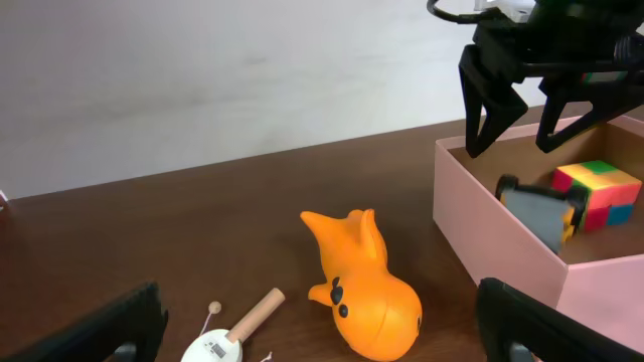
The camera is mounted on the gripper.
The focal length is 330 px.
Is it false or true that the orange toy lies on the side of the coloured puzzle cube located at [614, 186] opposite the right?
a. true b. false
a.
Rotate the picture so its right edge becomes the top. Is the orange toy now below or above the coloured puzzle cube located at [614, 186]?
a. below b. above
a.
